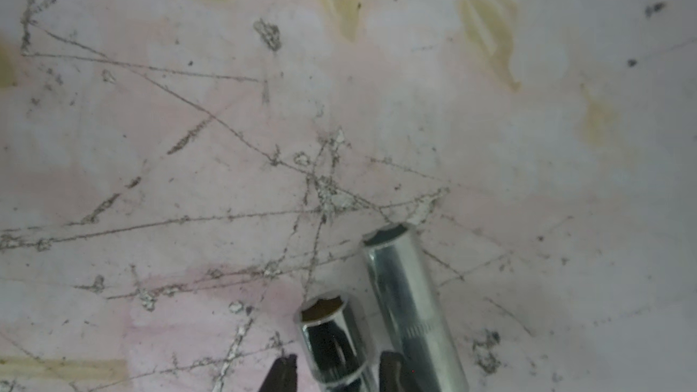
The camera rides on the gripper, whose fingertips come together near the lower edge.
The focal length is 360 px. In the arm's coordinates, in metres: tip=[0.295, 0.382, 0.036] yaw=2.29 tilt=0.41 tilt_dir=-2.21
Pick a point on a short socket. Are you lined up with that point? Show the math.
Short socket: at (334, 356)
Going straight down, the gripper lands at: (337, 364)
Error right in the picture ≈ -0.001 m
Error up in the picture ≈ 0.002 m
Picture right, in the arm's axes = (cos(yaw), sin(yaw)) = (cos(2.29), sin(2.29)) = (-0.659, 0.752)
Picture up, in the arm's axes = (-sin(yaw), cos(yaw)) = (-0.752, -0.659)
Move = error right * picture right + error up * picture up = -0.001 * (-0.659, 0.752) + 0.002 * (-0.752, -0.659) = (-0.001, -0.002) m
Goal = tip + move = (0.295, 0.382) + (-0.001, -0.002) = (0.294, 0.380) m
Distance to move = sqrt((-0.001)^2 + (-0.002)^2) = 0.002 m
Lined up (within 0.02 m)? 0.002 < 0.02, so yes
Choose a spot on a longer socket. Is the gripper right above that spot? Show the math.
Longer socket: at (415, 323)
Going straight down, the gripper lands at: (337, 364)
Error right in the picture ≈ 0.021 m
Error up in the picture ≈ 0.011 m
Picture right, in the arm's axes = (cos(yaw), sin(yaw)) = (cos(2.29), sin(2.29)) = (-0.659, 0.752)
Picture up, in the arm's axes = (-sin(yaw), cos(yaw)) = (-0.752, -0.659)
Move = error right * picture right + error up * picture up = 0.021 * (-0.659, 0.752) + 0.011 * (-0.752, -0.659) = (-0.022, 0.009) m
Goal = tip + move = (0.295, 0.382) + (-0.022, 0.009) = (0.273, 0.391) m
Distance to move = sqrt((-0.022)^2 + 0.009^2) = 0.024 m
Lined up (within 0.02 m)? 0.024 >= 0.02, so no
